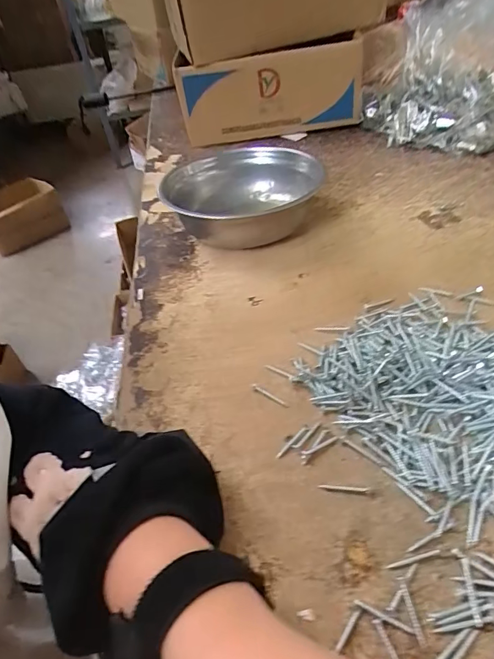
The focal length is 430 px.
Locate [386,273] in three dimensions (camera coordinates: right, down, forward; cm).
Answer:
(14.9, -6.0, 46.3)

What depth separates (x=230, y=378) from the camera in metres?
0.38

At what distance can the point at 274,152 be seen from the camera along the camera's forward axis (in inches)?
23.38

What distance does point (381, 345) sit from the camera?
0.37 metres

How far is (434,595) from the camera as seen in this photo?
246 millimetres

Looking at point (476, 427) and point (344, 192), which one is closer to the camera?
point (476, 427)

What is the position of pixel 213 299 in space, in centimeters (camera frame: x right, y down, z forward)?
(-3.6, -3.2, 46.2)

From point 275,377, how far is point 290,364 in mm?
17

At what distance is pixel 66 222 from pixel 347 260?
2.10m

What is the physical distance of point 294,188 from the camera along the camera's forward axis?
598mm

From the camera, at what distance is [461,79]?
2.157ft

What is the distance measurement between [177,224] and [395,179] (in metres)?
0.33

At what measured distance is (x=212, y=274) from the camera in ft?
1.62

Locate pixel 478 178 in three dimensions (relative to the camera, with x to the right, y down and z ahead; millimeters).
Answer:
(322, -209, 601)

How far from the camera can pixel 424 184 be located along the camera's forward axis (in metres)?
0.61

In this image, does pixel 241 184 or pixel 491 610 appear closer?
pixel 491 610

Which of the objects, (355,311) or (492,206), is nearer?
(355,311)

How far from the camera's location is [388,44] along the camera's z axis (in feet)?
2.88

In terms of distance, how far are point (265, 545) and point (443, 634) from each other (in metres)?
0.11

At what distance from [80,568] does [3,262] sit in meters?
2.33

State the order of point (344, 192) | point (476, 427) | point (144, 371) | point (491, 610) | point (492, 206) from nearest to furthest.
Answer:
1. point (491, 610)
2. point (476, 427)
3. point (144, 371)
4. point (492, 206)
5. point (344, 192)

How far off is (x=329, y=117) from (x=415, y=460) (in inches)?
27.65

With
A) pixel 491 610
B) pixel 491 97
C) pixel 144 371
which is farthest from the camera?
pixel 491 97
